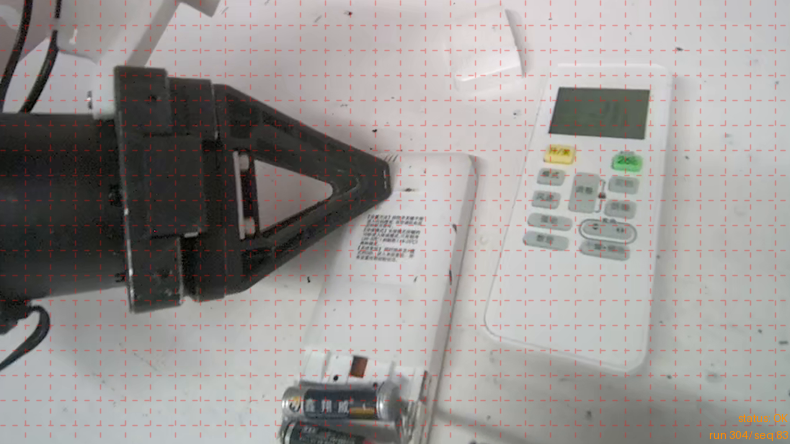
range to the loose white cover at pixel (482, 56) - 10 inches.
